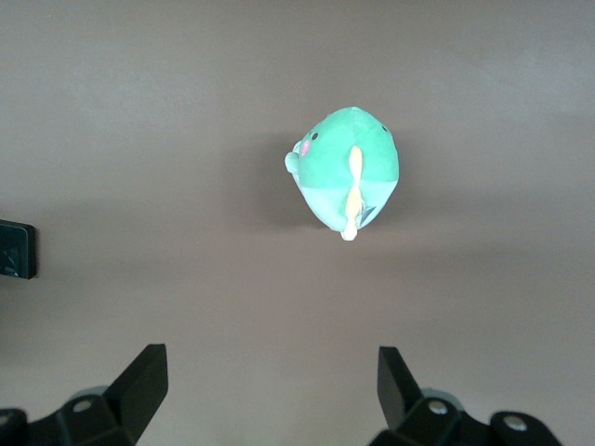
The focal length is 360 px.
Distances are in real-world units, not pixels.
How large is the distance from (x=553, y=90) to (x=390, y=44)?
0.758ft

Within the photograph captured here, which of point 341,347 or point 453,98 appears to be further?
point 341,347

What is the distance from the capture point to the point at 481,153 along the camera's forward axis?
0.505 meters

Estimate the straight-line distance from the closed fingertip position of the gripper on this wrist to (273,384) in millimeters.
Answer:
486

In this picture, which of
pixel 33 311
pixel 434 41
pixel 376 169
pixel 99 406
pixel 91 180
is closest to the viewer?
pixel 99 406

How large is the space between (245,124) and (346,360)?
1.319 ft

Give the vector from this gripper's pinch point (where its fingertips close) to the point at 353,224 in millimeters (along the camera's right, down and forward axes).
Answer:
(63, -60, 188)

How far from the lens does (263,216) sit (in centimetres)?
53.2

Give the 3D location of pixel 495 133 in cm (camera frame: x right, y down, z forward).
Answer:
(27.3, -12.7, 49.8)

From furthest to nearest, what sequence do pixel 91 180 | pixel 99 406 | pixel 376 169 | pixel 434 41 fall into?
pixel 91 180 → pixel 434 41 → pixel 376 169 → pixel 99 406

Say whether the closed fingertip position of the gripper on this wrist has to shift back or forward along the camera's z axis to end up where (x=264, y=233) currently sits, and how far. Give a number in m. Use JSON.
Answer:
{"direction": "forward", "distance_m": 0.374}

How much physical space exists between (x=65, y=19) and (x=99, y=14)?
46mm

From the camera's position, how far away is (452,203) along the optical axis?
1.714ft

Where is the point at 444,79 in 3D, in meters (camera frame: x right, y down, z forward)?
(0.195, -0.196, 0.482)

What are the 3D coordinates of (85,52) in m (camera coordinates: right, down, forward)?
(-0.288, -0.232, 0.480)

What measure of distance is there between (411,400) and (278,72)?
0.457 metres

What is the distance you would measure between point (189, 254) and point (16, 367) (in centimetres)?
37.0

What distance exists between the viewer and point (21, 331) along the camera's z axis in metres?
0.584

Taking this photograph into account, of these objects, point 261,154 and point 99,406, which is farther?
point 261,154

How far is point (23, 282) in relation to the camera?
1.848ft

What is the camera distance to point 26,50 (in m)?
0.480

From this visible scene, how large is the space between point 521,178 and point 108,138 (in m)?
0.592

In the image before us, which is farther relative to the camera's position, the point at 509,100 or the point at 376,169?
the point at 509,100

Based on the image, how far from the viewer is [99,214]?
0.535 m

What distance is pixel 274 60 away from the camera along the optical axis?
479 mm

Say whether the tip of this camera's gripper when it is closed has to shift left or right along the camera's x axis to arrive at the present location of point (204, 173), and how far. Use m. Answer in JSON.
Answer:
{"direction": "left", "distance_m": 0.127}

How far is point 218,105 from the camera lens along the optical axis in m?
0.494
